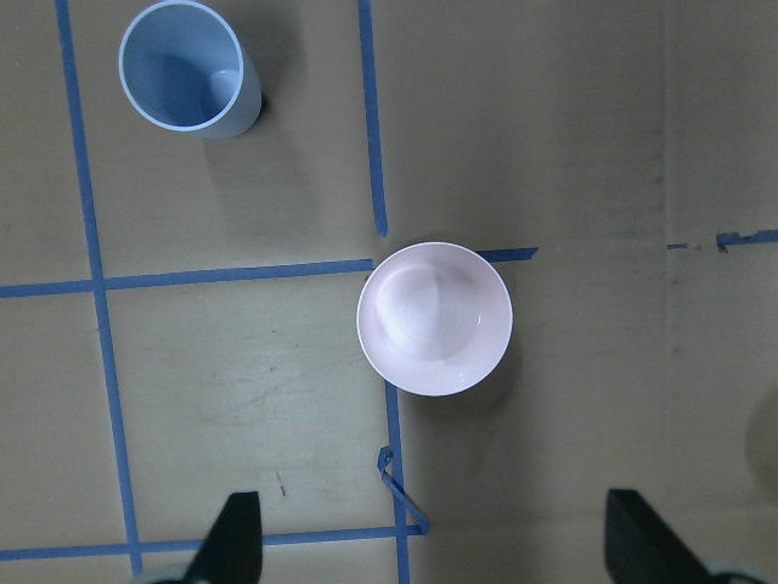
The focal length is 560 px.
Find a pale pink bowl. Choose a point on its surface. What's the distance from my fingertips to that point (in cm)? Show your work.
Where the fingertips would meet: pixel (435, 496), depth ≈ 16.0 cm
Pale pink bowl: pixel (435, 320), depth ≈ 47.3 cm
Ahead = object depth - fingertip depth = 47.3 - 16.0 = 31.3 cm
Right of the fingertips ≈ 2.3 cm
Down from the fingertips ≈ -3.4 cm
Distance = sqrt(ahead^2 + right^2 + down^2) = sqrt(31.3^2 + 2.3^2 + (-3.4)^2) = 31.6 cm
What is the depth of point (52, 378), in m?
0.48
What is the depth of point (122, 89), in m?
0.45
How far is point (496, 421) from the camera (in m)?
0.49
